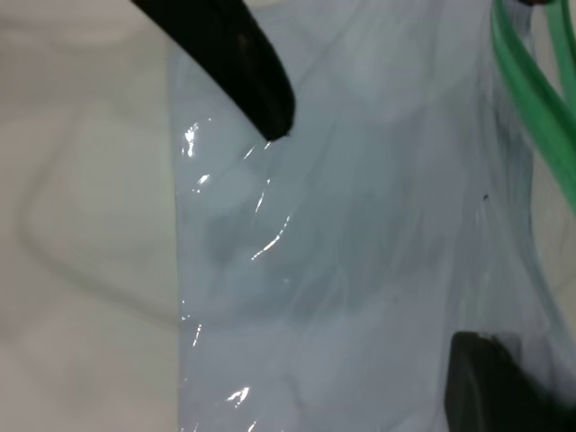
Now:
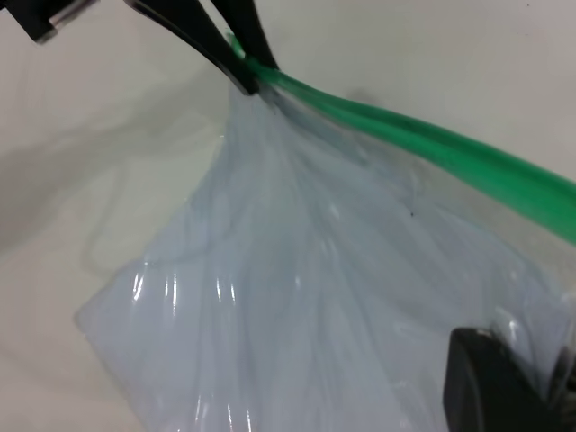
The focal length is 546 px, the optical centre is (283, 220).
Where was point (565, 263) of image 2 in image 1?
out of view
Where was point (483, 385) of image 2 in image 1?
on the gripper
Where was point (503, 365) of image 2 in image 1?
on the gripper
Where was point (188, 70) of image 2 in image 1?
out of view
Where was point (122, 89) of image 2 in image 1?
out of view
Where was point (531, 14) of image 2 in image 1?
out of view
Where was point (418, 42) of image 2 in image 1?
out of view
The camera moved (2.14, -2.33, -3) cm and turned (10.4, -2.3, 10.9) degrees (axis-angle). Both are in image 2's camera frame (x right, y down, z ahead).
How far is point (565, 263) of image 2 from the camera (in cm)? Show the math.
In image 1: out of view, so can't triangulate
Estimated depth ≈ 27.5 cm
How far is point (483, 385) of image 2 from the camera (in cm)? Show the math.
In image 1: it moves with the camera, so can't triangulate
Estimated depth ≈ 9.9 cm
